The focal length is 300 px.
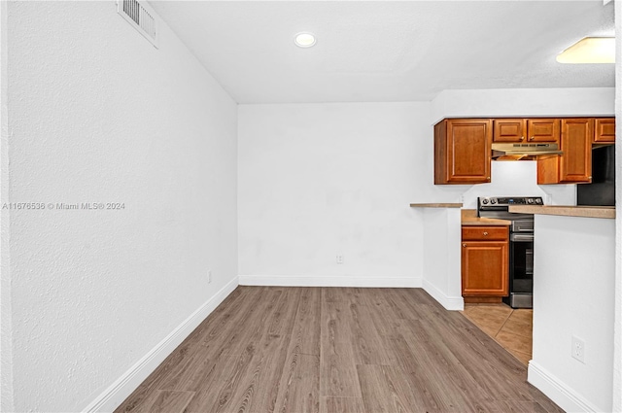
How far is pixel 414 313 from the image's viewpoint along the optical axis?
3.12 m

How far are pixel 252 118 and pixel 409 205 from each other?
2448 mm

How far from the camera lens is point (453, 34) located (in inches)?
95.0

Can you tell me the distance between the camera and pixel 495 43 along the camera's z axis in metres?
2.55

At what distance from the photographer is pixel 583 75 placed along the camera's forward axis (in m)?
3.20

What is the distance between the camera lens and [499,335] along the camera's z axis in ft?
8.57

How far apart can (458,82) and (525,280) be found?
2329 millimetres

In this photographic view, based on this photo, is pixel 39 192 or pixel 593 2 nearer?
pixel 39 192

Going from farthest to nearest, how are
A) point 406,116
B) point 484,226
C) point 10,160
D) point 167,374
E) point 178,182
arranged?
point 406,116 > point 484,226 > point 178,182 > point 167,374 > point 10,160

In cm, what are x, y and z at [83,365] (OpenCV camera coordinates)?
(-110, 77, 146)

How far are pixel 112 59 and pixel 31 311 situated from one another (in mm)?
1312

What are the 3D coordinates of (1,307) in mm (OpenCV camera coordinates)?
(-1136, 371, 1115)

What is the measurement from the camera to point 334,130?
13.5 ft

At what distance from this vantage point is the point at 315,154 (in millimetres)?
4145

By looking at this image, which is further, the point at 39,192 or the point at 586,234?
the point at 586,234

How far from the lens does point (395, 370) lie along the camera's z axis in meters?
2.03

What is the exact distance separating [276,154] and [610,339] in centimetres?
359

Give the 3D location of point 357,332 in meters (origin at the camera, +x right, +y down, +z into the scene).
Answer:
(0.40, 1.09, 2.62)

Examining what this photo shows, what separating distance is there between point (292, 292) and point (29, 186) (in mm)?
3023

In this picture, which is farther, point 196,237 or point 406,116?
point 406,116

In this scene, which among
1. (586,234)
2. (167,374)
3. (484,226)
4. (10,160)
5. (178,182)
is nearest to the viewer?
(10,160)

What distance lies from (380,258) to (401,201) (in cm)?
82

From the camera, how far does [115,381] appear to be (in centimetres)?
169
